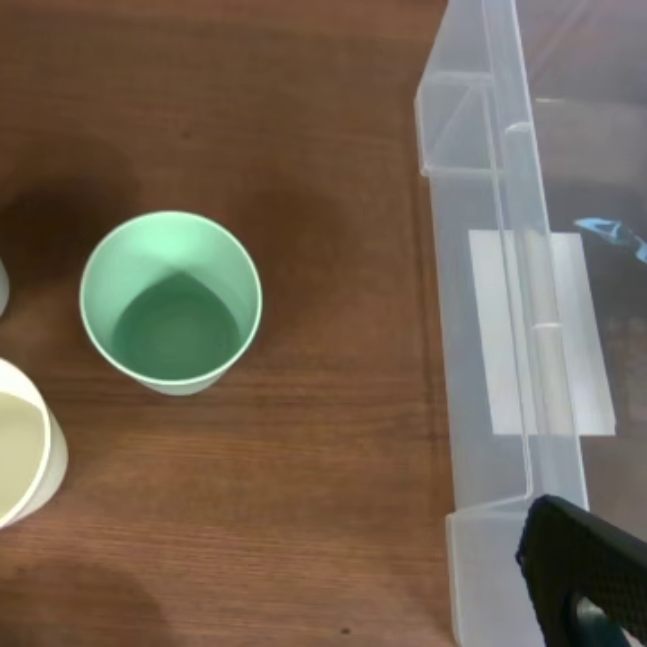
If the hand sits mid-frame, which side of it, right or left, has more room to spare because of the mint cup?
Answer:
right
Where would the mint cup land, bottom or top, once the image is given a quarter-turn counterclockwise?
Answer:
bottom
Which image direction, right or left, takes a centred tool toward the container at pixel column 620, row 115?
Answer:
right
